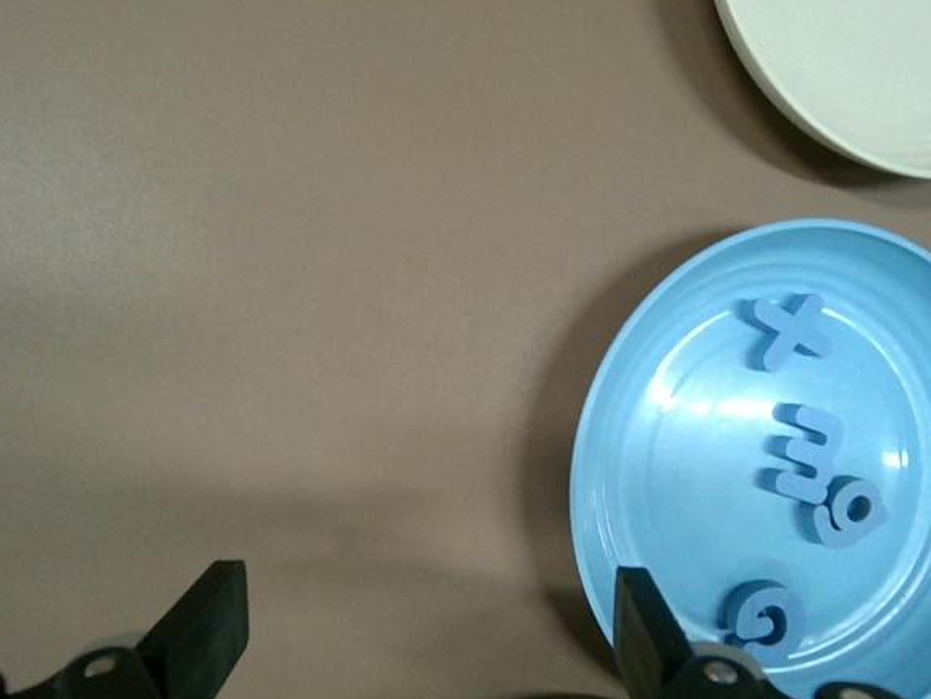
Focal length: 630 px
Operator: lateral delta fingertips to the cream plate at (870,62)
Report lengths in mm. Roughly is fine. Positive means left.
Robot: -177
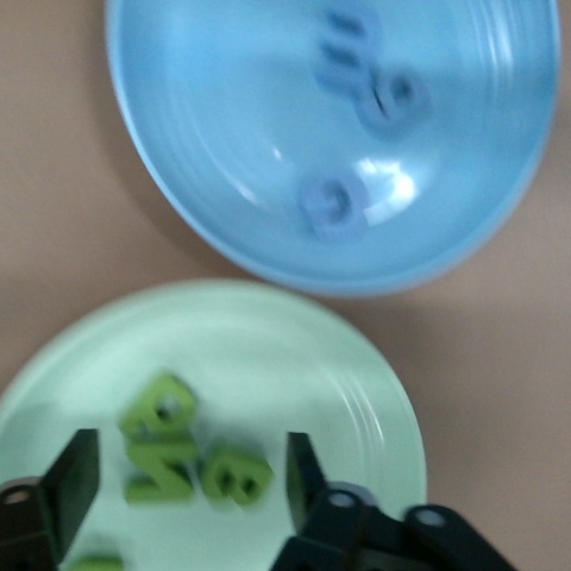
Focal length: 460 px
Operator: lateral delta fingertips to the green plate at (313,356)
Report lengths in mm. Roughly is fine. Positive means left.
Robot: -54
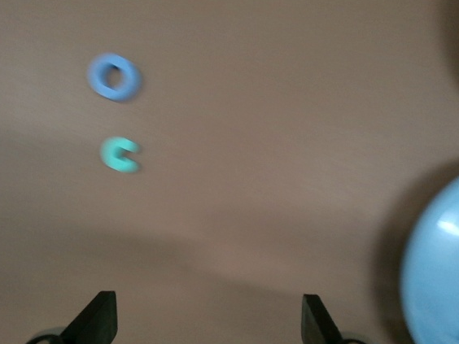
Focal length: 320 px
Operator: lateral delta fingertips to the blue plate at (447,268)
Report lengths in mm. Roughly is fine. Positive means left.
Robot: -199
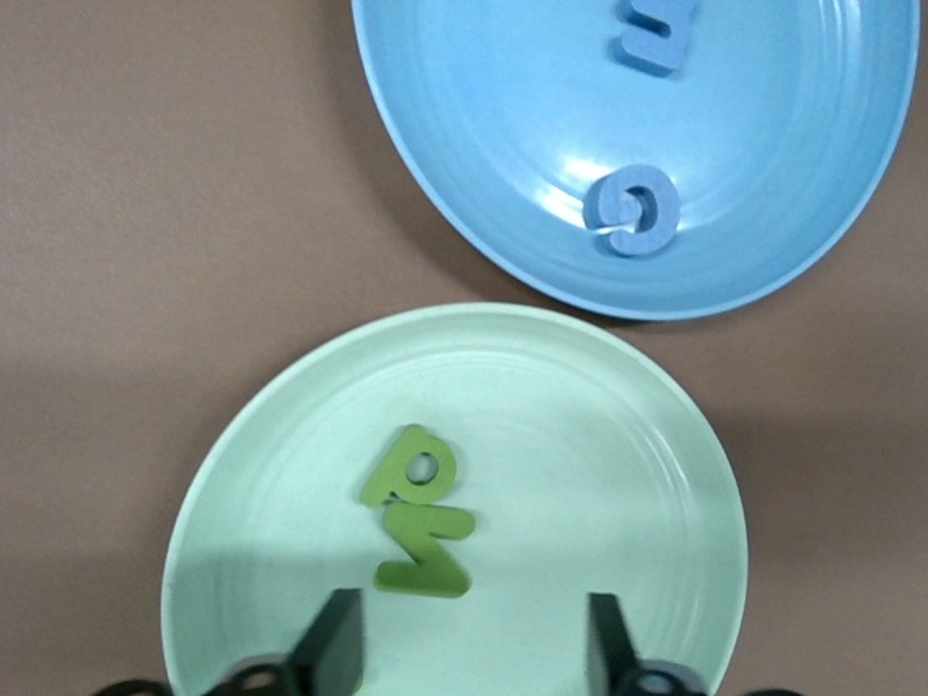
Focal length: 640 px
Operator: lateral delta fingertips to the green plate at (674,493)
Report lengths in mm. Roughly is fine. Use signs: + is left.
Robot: -72
